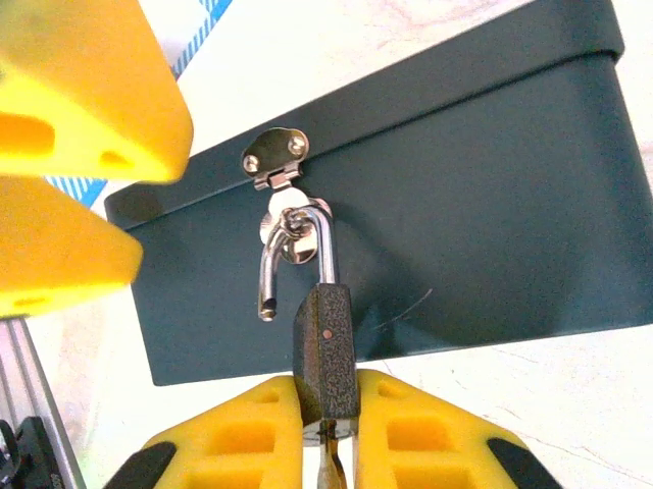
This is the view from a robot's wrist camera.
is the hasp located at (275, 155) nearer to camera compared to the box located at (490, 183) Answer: no
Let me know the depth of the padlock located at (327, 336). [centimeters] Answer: 8.1 centimeters
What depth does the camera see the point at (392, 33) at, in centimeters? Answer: 31.6 centimeters
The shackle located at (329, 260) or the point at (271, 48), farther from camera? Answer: the point at (271, 48)
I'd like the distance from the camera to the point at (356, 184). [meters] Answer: 0.107 meters
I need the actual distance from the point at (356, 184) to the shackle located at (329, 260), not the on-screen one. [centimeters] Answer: 2.5 centimeters
